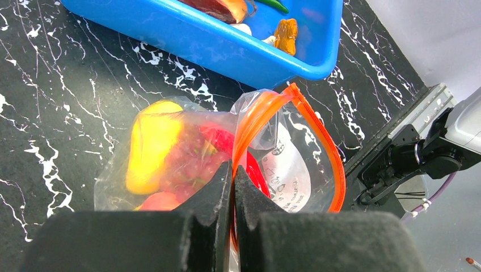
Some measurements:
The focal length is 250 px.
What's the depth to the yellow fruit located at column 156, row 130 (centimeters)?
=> 27.6cm
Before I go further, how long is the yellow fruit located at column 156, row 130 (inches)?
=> 4.5in
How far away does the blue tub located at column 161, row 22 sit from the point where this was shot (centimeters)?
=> 28.5cm
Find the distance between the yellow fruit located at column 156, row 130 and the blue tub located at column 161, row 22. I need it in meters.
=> 0.127m
